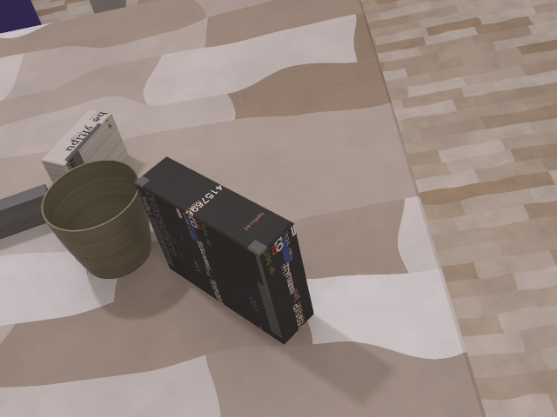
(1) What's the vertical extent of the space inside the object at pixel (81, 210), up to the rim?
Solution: Approx. 47 mm
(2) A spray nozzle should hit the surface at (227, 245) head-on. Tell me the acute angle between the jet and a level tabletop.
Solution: Approx. 0 deg
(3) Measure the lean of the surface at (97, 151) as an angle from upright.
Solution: Approx. 0 deg
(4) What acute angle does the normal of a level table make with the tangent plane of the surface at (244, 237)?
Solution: Approx. 90 deg
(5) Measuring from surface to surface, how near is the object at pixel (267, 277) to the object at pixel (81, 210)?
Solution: Approx. 10 mm
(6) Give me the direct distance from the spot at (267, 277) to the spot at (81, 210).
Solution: Approx. 154 mm
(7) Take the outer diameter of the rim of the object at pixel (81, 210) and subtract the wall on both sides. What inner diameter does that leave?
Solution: Approx. 55 mm
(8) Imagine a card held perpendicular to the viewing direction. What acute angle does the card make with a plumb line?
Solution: Approx. 44 deg
